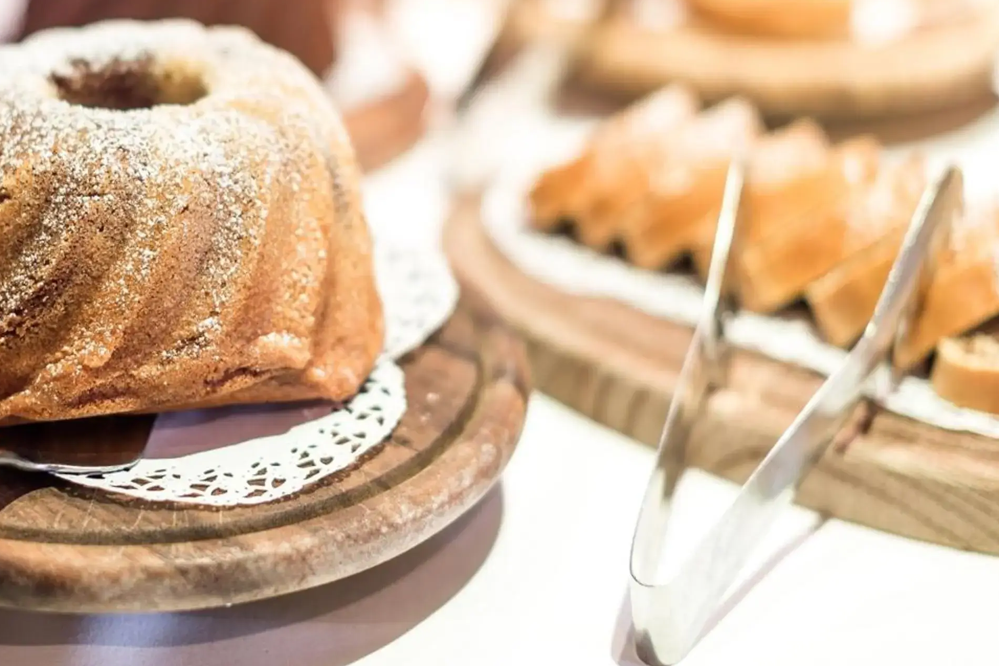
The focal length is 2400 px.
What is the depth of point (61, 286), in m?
0.870
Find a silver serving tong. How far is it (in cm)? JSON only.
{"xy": [789, 455], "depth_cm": 90.0}
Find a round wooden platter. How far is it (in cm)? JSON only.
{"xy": [110, 532], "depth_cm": 83.0}
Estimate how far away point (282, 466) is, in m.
0.872
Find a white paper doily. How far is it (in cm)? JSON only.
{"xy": [157, 480], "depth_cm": 86.0}
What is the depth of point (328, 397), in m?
0.904
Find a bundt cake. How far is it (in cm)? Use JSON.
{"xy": [124, 233], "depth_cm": 87.5}
